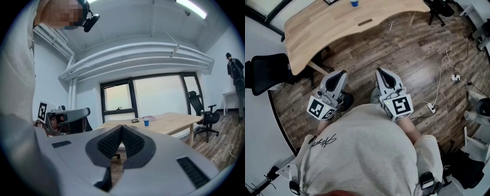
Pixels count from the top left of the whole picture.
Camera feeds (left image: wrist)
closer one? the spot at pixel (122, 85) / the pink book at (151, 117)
The pink book at (151, 117)
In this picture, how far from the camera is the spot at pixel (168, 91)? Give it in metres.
Approx. 1.38 metres
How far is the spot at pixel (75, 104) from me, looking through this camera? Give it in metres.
Approx. 1.49 metres
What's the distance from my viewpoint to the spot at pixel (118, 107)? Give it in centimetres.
Approx. 158 centimetres
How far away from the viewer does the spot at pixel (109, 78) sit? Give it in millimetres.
Approx. 1483 millimetres
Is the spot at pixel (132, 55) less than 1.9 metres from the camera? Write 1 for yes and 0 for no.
1
